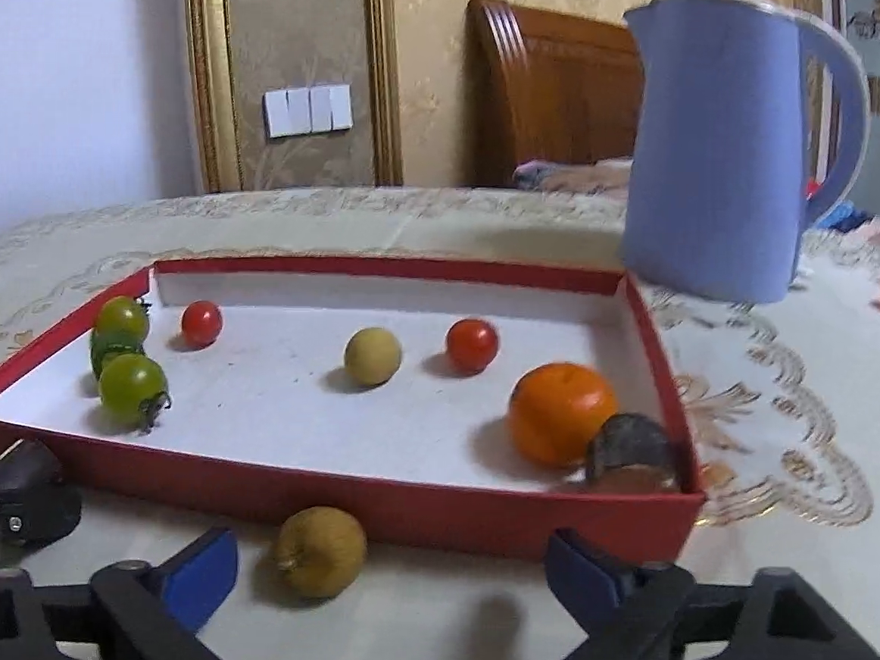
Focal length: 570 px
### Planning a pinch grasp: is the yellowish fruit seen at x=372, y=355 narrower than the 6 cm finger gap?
yes

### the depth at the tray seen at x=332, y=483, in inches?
6.8 in

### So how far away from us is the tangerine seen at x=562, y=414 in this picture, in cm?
20.4 cm

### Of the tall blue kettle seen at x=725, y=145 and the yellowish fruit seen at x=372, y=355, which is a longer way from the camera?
the tall blue kettle

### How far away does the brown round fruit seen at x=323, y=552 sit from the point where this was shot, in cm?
16.2 cm

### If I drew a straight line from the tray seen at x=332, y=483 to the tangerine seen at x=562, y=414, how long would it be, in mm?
90 mm

